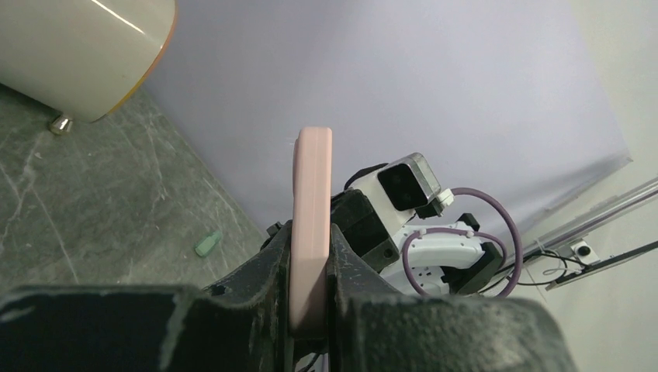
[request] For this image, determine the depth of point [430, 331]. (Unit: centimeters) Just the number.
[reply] 3.3
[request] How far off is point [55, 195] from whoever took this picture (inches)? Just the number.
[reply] 17.3
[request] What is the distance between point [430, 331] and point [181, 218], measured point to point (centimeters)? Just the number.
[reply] 65.5
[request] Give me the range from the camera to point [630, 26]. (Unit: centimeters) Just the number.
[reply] 73.3
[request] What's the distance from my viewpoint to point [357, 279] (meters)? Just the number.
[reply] 0.084
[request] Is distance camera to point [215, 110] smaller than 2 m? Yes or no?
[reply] Yes.
